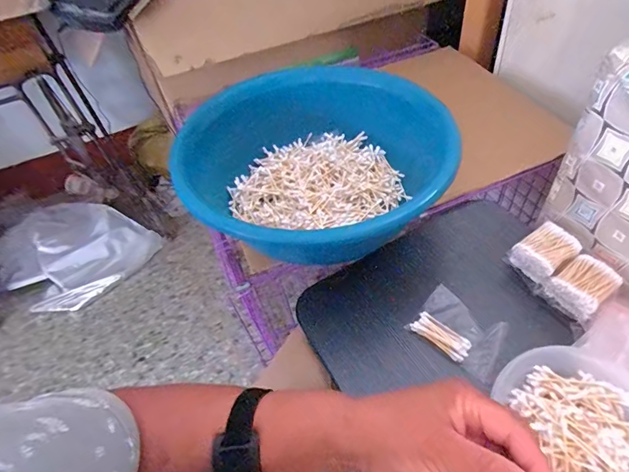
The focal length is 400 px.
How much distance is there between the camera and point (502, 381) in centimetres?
41.5

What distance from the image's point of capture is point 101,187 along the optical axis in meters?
1.332

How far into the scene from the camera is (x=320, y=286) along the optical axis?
599 millimetres

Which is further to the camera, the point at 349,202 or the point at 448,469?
the point at 349,202

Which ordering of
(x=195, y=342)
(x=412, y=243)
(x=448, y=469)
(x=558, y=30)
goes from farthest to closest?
(x=195, y=342), (x=558, y=30), (x=412, y=243), (x=448, y=469)

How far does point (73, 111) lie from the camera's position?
1.083 meters

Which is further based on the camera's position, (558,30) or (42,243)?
(42,243)

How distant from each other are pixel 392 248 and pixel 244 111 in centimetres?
32.6

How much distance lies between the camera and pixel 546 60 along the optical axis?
76.1cm

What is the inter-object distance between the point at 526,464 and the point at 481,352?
0.253 m

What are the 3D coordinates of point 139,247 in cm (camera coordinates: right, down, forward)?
(-52.4, 3.5, 127.5)

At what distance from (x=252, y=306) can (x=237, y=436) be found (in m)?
0.846

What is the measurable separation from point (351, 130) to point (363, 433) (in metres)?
0.631

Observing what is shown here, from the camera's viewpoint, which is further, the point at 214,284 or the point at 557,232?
the point at 214,284

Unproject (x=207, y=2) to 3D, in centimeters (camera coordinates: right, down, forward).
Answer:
(-20.1, -44.7, 79.1)

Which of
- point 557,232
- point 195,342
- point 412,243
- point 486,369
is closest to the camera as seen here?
point 486,369

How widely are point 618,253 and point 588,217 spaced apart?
6.0 cm

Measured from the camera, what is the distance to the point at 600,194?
47.9 centimetres

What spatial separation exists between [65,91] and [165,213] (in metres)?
0.482

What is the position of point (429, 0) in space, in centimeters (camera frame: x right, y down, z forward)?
(31.0, -62.8, 104.7)

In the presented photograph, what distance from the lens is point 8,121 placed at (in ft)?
3.473

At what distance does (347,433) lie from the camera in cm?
28.0

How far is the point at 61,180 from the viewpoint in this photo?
1.391m
